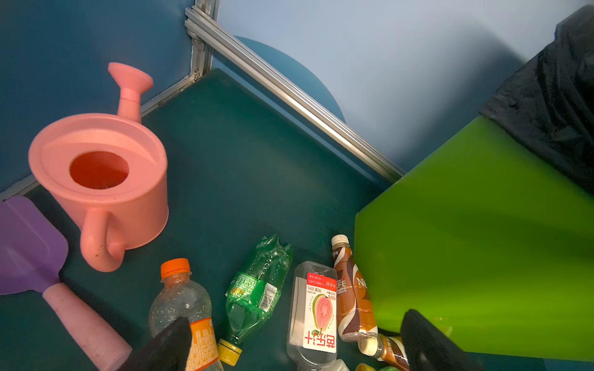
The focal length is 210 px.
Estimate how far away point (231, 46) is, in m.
0.407
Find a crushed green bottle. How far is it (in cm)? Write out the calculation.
Location: (254, 290)
Edge pixels: (228, 288), (273, 309)
Size in the image = sqrt((273 - 228)**2 + (309 - 288)**2) = 50 px
Actual size ~ 6.4 cm
Distance = focal length * actual size / size in the image = 210 * 6.4 / 50 = 26.9 cm
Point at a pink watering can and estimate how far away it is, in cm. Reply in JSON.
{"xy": [97, 159], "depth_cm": 19.4}
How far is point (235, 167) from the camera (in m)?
0.389
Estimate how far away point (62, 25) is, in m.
0.234
